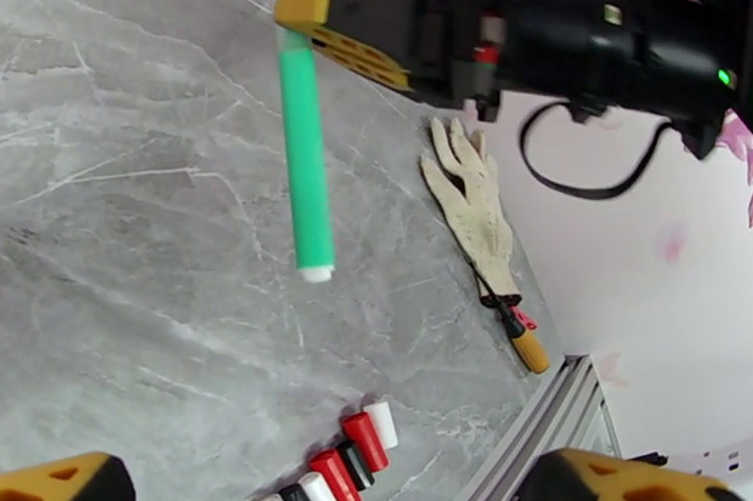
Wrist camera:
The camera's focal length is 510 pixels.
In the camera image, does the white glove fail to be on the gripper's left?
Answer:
yes
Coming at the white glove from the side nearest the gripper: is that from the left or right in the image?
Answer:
left
